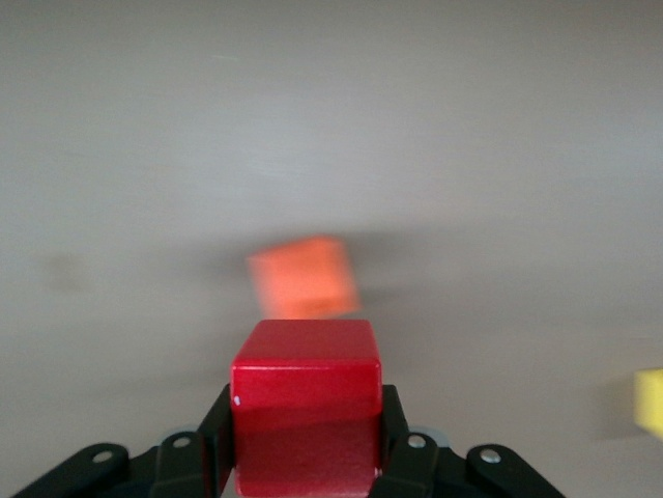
Estimate the distance between the camera and the spot at pixel 222,422. Measure in centimetres. Answer in a sentence.
Relative to the camera, the spot at pixel 222,422 sits at a depth of 12.9 cm.
Along the viewing direction, how far away is the orange-red cube near 303,276, in centimetres? Answer in a sentence.
The z-distance from the camera to the orange-red cube near 303,276 is 26.5 cm.
Which lies at a shorter distance from the camera: the spot at pixel 63,184 or the red block near 303,399? Answer in a sentence.
Depth-wise, of the spot at pixel 63,184 and the red block near 303,399, the nearer is the red block near 303,399.
The spot at pixel 587,429 or the spot at pixel 7,144, which one's closer? Answer in a sentence.
Of the two, the spot at pixel 7,144 and the spot at pixel 587,429, the one nearest the camera is the spot at pixel 7,144.
how far away is the spot at pixel 366,148 from the camera in this shot
Measure in centimetres. Answer in a sentence.
The spot at pixel 366,148 sits 30.2 cm from the camera.
What distance separates the orange-red cube near 303,276 from the red block near 303,399, in centimetres? Answer in a sentence.
Taking depth into account, the orange-red cube near 303,276 and the red block near 303,399 are 13.4 cm apart.
Please report the distance between the lens and the spot at pixel 534,462. Measure in centimetres. Answer in a sentence.
The camera sees the spot at pixel 534,462 at a depth of 34.6 cm.
